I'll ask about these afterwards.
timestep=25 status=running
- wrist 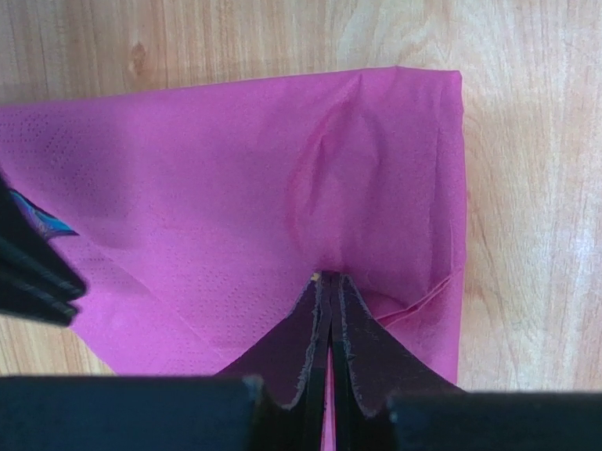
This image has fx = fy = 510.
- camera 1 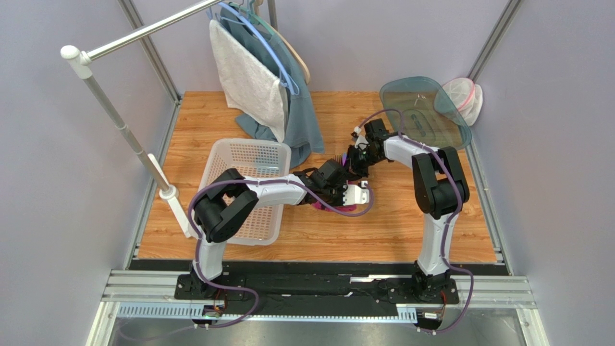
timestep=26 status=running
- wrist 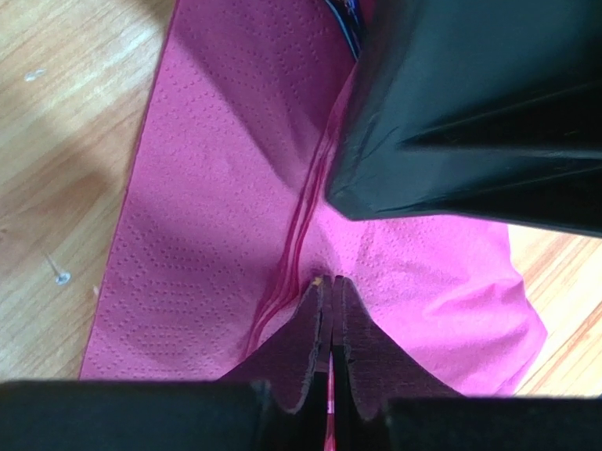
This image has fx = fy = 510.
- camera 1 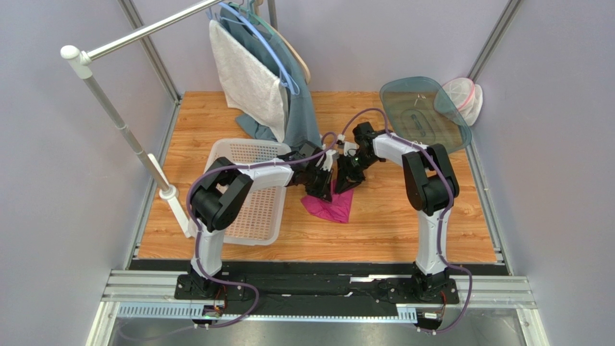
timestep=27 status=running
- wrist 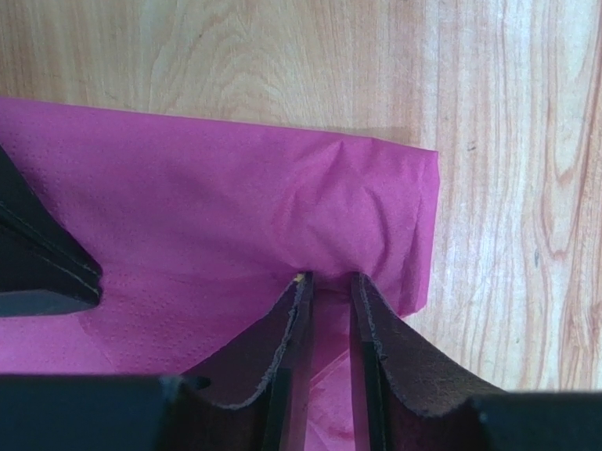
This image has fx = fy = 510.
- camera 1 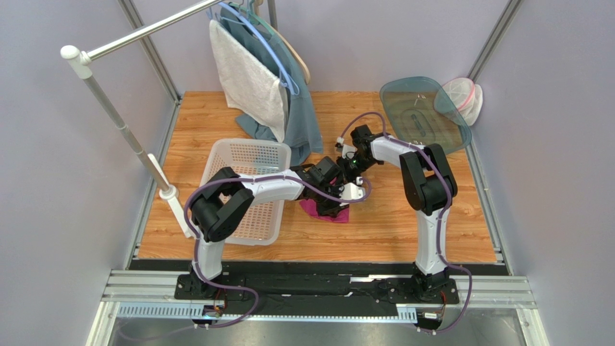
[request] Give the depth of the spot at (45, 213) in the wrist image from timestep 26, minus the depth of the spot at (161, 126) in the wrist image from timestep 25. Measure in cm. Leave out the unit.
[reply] -4.1
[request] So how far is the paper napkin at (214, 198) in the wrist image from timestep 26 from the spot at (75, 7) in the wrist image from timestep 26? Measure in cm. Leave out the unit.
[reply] 5.0
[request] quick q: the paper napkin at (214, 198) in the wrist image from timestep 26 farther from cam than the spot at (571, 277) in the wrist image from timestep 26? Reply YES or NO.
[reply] NO.
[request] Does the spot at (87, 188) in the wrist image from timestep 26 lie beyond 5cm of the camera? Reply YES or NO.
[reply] YES.
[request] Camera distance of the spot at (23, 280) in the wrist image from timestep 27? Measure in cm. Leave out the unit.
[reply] 11.9
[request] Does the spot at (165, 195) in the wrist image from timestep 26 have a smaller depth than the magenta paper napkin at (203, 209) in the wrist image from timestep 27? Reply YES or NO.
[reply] YES.
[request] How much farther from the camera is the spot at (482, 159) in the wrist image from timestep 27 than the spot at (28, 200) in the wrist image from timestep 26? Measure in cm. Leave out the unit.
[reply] 3.9
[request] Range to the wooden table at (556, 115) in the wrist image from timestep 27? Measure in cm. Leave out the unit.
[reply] 14.6
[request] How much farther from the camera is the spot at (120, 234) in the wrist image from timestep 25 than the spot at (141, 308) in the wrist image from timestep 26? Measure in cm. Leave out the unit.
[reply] 3.8
